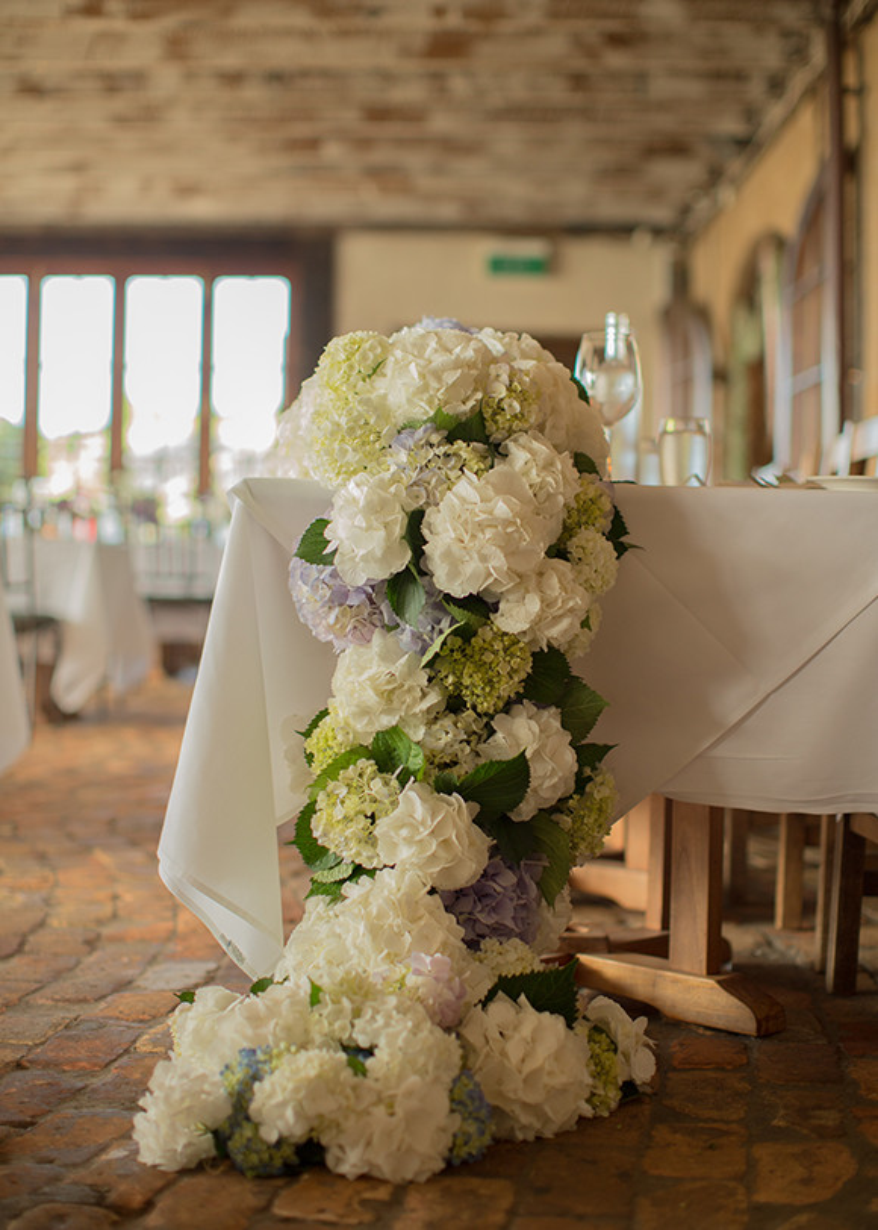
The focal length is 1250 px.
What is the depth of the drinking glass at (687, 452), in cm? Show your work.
Opposite edges: (684, 417), (684, 486)
Actual size ≈ 11.0 cm
Size in pixels = 486 − 417 = 69 px
Depth = focal length × actual size ÷ size in pixels = 1250 × 11.0 ÷ 69 = 199.3 cm
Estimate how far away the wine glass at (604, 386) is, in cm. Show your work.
Opposite edges: (608, 312), (621, 480)
Actual size ≈ 27.3 cm
Size in pixels = √((621 − 608)² + (480 − 312)²) = 169 px
Depth = focal length × actual size ÷ size in pixels = 1250 × 27.3 ÷ 169 = 201.9 cm
